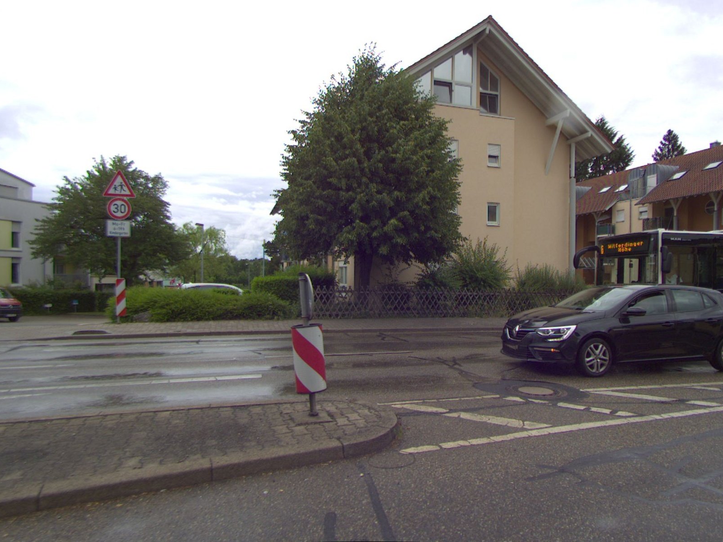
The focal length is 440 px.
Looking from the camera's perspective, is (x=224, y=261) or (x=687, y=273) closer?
(x=687, y=273)

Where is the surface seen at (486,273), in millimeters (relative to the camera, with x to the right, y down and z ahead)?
(5052, 118, 17867)

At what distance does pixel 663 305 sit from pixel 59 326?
13568mm

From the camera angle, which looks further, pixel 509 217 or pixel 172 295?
pixel 509 217

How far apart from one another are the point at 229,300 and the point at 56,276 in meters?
31.8

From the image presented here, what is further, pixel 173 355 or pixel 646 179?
pixel 646 179

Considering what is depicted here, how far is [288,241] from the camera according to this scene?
1648 cm

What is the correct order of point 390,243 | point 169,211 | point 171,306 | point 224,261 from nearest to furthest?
point 171,306, point 390,243, point 169,211, point 224,261

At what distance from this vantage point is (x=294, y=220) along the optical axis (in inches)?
563

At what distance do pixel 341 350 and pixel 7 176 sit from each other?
38.6 meters

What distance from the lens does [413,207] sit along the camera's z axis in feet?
45.9

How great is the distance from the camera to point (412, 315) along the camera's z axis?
1483cm

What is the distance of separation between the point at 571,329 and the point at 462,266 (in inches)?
454

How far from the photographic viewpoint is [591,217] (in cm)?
4844

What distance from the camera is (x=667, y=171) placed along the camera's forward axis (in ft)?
131

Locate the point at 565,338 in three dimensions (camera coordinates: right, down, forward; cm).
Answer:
(323, 102, 696)

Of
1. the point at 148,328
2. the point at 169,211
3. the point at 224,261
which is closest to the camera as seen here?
the point at 148,328

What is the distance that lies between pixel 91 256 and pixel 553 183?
30.3 m

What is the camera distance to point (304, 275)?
16809 mm

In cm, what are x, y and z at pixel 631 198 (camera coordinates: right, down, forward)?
(2533, -659, 4126)

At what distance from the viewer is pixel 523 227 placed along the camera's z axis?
75.4 ft

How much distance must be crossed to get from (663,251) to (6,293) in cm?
3167

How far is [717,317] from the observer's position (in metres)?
7.37
